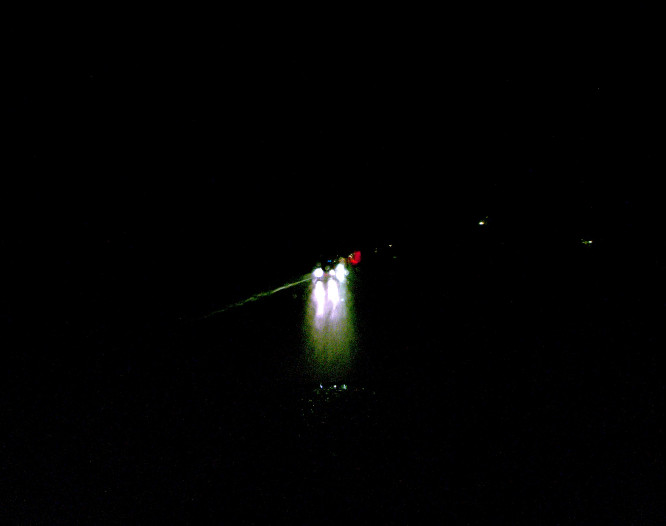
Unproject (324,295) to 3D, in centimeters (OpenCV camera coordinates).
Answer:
(-52, 163, 1269)

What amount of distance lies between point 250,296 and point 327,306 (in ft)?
20.0

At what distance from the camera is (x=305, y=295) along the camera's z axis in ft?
43.2

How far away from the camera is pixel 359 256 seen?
79.9 metres

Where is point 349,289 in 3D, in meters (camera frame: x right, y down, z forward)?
(0.99, 1.52, 14.90)

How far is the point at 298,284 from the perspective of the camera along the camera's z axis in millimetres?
20614

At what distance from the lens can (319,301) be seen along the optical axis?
10.8m

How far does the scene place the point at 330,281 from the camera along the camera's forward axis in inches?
898

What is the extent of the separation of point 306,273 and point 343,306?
85.8ft

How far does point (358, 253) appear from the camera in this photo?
7986 centimetres

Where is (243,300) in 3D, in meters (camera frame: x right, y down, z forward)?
(-4.49, 1.74, 11.58)

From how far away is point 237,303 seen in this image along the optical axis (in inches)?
424

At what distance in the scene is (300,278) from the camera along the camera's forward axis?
87.6ft

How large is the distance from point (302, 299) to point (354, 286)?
5.45m

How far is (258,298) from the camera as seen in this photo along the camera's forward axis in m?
12.1
